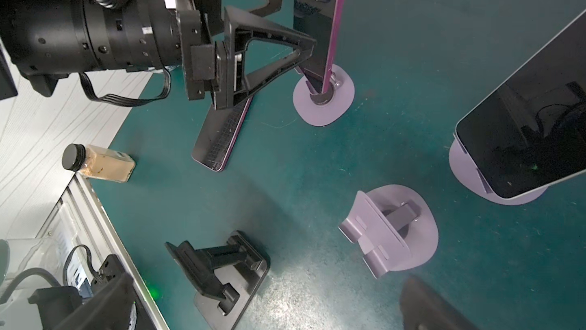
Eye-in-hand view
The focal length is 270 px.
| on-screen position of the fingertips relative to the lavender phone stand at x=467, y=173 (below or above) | below |
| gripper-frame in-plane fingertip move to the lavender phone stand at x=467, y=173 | right: 21.5 centimetres, down: 7.3 centimetres |
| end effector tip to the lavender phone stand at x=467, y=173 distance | 29.0 centimetres |
